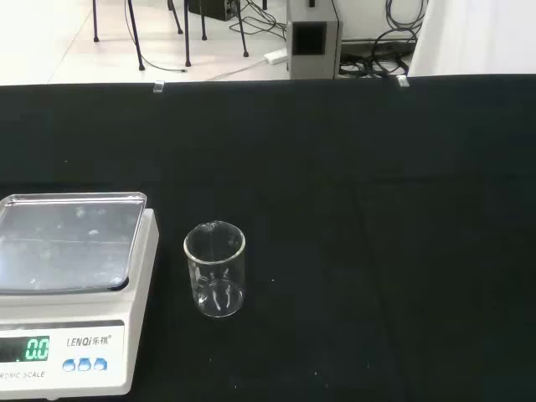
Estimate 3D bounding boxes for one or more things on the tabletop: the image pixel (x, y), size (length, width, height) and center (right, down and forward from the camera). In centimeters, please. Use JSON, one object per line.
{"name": "clear glass beaker", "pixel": [215, 250], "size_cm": [6.7, 6.5, 9.6], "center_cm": [-5.9, 8.1, 59.9]}

